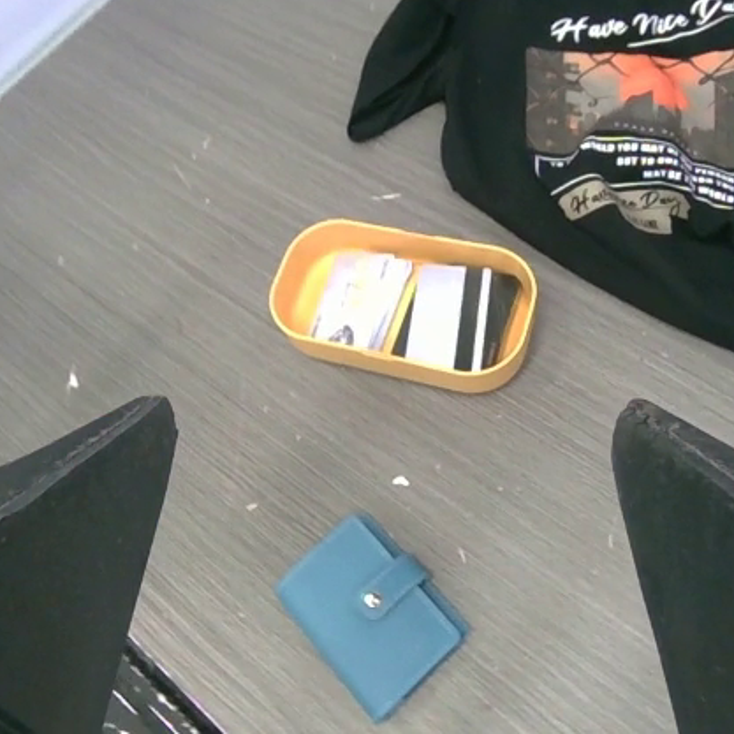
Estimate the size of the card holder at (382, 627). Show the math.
Actual span ≈ 10.4 cm
Opposite edges: (317, 544), (425, 676)
Span in pixels = √((425 - 317)² + (676 - 544)²) = 171 px
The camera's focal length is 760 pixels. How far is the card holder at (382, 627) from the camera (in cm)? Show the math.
Distance from the camera = focal length · actual span / span in pixels = 760 · 10.4 / 171 = 46.2 cm
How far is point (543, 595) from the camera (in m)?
0.47
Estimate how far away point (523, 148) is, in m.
0.59
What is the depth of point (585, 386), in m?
0.53
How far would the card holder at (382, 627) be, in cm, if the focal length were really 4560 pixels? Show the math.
Distance from the camera = focal length · actual span / span in pixels = 4560 · 10.4 / 171 = 277.3 cm
